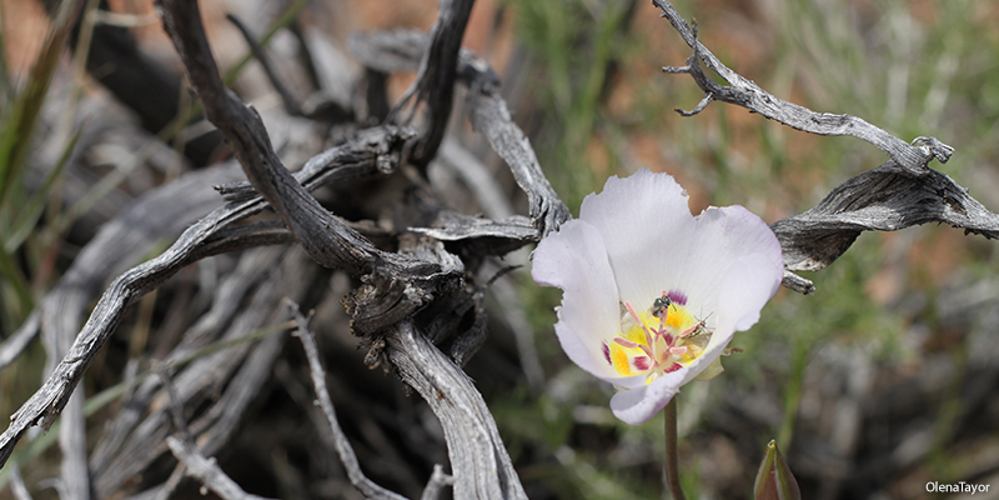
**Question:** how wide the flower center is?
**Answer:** 22 millimeters

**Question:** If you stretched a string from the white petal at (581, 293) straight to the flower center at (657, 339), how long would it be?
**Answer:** 22 millimeters

